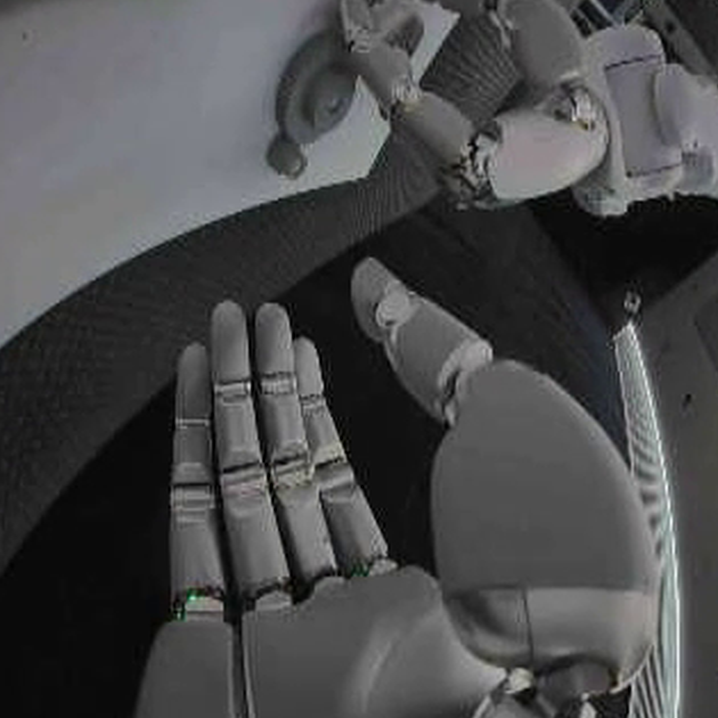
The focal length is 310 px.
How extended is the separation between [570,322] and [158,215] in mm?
2019

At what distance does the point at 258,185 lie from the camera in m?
0.199

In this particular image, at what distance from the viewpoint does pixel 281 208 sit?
24.9cm

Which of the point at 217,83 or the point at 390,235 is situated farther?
the point at 390,235

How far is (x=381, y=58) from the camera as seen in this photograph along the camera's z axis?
0.135 metres

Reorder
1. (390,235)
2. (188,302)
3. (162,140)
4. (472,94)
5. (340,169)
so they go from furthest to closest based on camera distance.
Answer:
(390,235) > (472,94) > (340,169) > (188,302) > (162,140)

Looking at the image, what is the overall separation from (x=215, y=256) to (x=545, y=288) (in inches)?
72.37

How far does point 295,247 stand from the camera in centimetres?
32.3

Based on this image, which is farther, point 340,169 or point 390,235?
point 390,235

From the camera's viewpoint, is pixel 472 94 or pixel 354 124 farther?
pixel 472 94

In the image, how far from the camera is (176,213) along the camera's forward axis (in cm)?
15.3

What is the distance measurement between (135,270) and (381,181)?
32.0 centimetres

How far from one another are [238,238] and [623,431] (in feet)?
7.052

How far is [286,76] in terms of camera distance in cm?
14.6

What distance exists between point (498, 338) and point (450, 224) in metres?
0.491

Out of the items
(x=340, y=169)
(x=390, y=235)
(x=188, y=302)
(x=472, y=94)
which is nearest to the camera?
(x=188, y=302)

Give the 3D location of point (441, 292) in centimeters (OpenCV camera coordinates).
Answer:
(30.6, -20.4, 111.7)

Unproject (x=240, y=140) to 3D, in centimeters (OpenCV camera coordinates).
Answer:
(-7.0, -10.1, 15.7)

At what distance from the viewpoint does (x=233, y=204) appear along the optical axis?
190mm

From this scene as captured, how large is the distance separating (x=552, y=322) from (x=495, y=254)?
44.7 cm

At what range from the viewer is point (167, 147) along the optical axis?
120mm

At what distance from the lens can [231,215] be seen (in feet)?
0.660

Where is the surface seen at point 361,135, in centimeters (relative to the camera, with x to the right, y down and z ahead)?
(-0.2, -16.7, 26.1)
